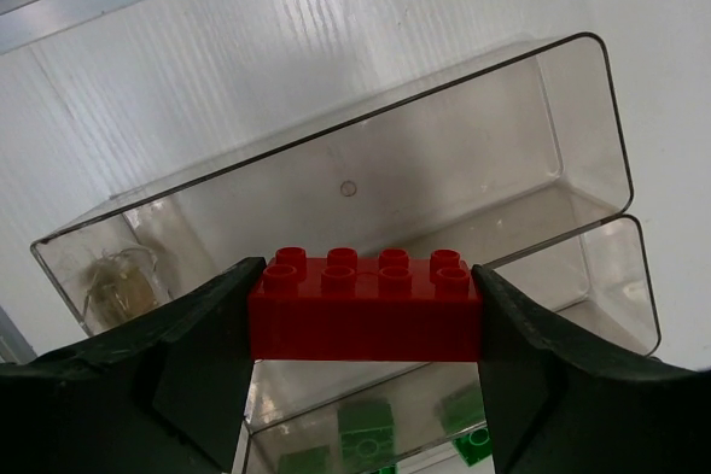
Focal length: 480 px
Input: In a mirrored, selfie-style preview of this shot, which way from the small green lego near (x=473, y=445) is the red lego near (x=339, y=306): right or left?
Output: right
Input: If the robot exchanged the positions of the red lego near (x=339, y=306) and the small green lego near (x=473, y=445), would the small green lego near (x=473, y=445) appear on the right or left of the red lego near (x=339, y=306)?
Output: left
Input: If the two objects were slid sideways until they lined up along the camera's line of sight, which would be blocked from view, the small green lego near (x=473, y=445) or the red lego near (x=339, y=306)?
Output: the small green lego
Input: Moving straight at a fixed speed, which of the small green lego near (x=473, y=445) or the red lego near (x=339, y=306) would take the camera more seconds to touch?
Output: the small green lego
